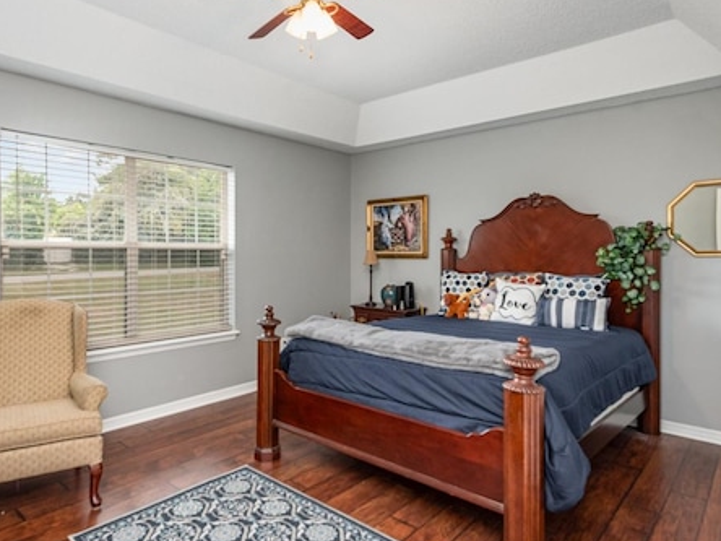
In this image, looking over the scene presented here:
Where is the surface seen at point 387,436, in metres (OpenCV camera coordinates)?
(0.13, 0.85, 2.62)

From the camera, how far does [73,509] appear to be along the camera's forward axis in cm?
244

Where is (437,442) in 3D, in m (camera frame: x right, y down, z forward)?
(0.35, 0.81, 2.42)

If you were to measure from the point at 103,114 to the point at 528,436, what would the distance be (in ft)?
11.1

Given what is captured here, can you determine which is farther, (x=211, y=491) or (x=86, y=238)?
(x=86, y=238)

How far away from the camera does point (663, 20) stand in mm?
3338

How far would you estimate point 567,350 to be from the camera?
2944 mm

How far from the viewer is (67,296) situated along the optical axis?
3.35 metres

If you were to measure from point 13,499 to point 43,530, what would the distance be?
428 millimetres

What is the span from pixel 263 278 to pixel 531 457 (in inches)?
122

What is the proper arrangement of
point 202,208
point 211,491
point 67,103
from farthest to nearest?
point 202,208 > point 67,103 > point 211,491

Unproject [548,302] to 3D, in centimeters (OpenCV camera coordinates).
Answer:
(139, 24, 394)

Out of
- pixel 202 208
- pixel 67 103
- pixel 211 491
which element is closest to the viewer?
pixel 211 491

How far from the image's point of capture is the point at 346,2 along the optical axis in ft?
9.64

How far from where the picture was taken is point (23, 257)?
3116 mm

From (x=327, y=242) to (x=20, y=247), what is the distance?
9.78 feet

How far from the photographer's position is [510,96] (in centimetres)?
414

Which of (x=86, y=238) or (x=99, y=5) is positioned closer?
(x=99, y=5)

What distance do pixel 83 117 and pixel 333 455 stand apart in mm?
2898

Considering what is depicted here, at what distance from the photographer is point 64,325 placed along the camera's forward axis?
2.98 meters

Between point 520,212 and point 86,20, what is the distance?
3.62 metres

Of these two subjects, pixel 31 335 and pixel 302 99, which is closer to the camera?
pixel 31 335

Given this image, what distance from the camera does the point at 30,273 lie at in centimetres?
315
